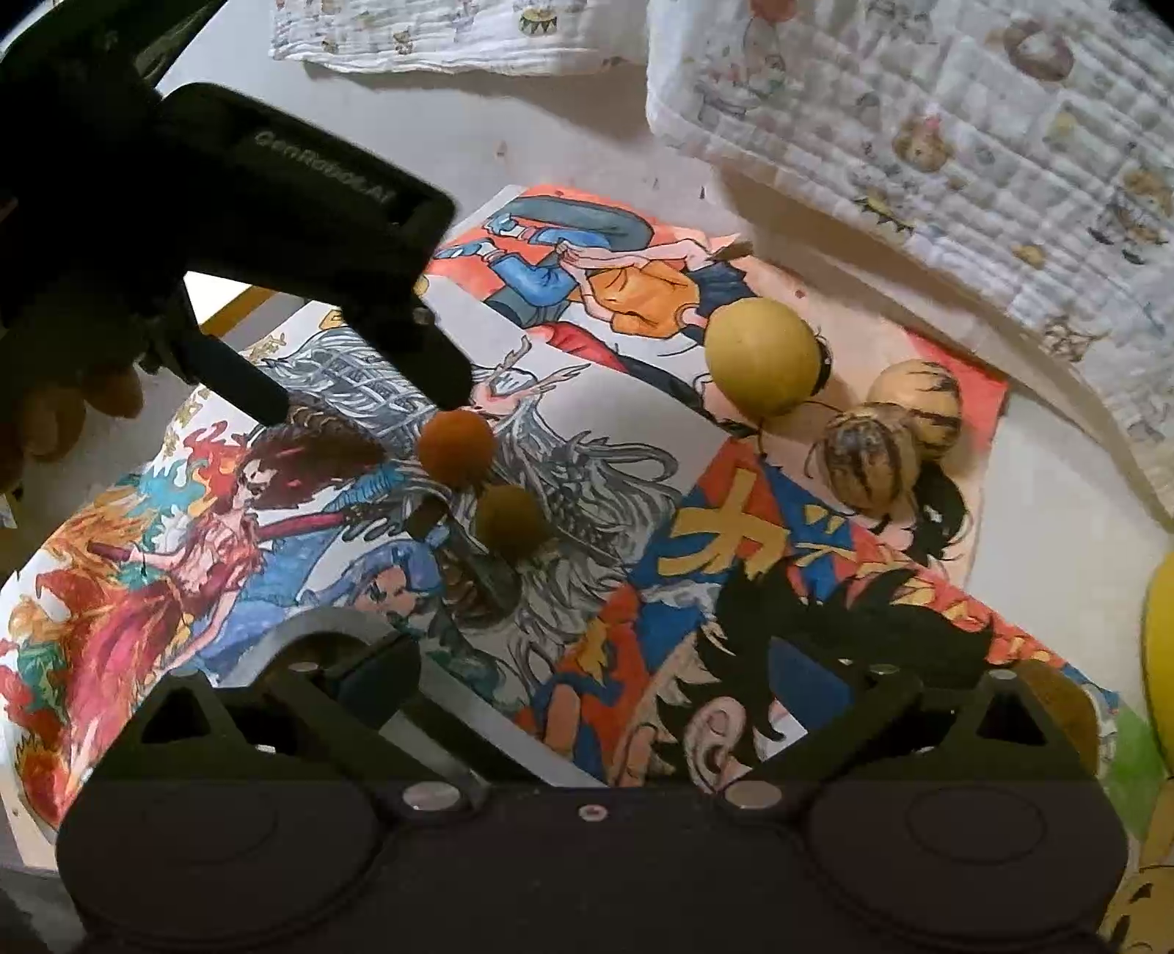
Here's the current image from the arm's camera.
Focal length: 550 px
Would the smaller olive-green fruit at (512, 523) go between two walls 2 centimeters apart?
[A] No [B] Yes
[A]

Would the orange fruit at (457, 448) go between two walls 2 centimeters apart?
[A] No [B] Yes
[A]

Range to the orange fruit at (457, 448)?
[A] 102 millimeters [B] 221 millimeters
[B]

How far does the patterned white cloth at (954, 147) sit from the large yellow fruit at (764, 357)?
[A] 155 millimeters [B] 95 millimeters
[A]

